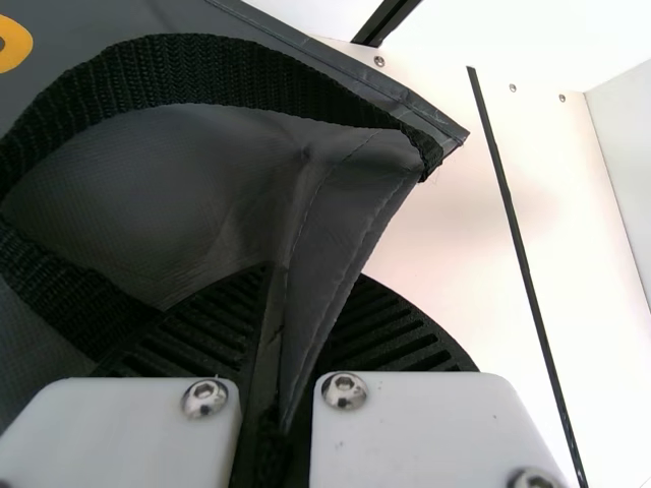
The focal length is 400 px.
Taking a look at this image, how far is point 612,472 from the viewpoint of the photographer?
0.500 m

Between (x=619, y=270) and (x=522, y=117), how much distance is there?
0.962 ft

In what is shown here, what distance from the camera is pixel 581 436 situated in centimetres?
48.7

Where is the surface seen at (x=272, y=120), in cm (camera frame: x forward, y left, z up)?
(28.3, 3.8, 8.4)

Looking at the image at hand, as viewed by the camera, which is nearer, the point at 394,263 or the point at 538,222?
the point at 394,263

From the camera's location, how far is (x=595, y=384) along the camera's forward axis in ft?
1.724

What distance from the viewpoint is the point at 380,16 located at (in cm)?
42.2

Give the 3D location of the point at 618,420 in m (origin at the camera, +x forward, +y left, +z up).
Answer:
(0.532, -0.397, -0.248)

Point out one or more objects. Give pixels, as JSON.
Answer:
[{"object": "bag", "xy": [352, 192]}]

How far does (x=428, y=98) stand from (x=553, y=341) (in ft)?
1.143

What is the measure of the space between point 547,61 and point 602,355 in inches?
16.94

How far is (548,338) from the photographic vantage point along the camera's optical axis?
1.640ft

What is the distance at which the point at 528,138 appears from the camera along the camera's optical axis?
585mm

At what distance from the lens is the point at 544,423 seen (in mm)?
460

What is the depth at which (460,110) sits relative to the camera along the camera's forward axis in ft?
1.706

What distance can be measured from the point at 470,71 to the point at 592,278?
351mm

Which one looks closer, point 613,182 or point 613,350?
point 613,350
